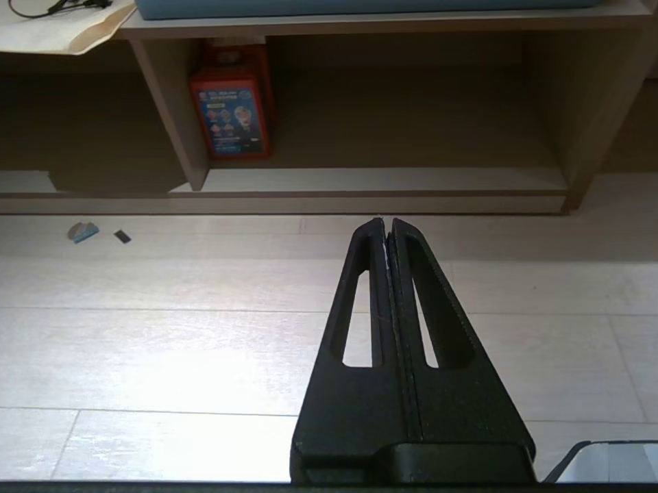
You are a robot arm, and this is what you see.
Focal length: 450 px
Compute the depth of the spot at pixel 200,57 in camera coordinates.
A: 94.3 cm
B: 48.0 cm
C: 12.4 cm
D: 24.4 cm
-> A
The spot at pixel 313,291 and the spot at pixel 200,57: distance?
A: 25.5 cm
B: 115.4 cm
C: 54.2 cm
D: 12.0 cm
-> C
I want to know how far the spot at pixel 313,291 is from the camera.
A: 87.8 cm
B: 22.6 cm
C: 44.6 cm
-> A
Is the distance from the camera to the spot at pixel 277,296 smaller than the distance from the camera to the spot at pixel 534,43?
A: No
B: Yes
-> B
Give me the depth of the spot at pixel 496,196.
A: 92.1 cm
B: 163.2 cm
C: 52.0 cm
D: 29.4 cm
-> A
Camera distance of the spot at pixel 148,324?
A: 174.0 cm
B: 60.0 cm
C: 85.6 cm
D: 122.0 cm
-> C
